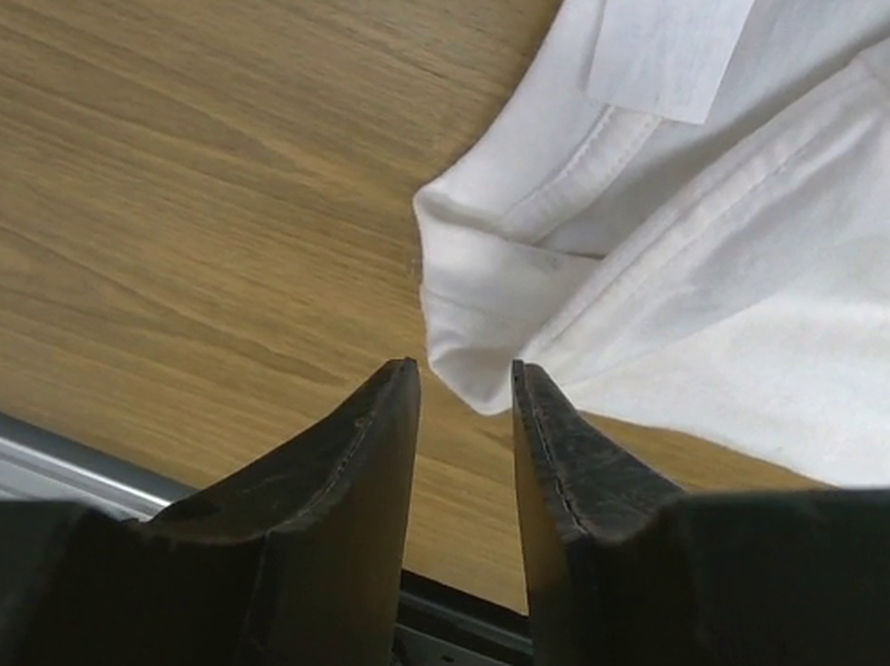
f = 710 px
required lateral move for the small square label = Right
left/right shift for the cream-white t-shirt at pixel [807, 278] = Right 8 centimeters
camera depth of the cream-white t-shirt = 16 centimeters
remaining stroke from the gripper tips to the small square label = 5 centimeters
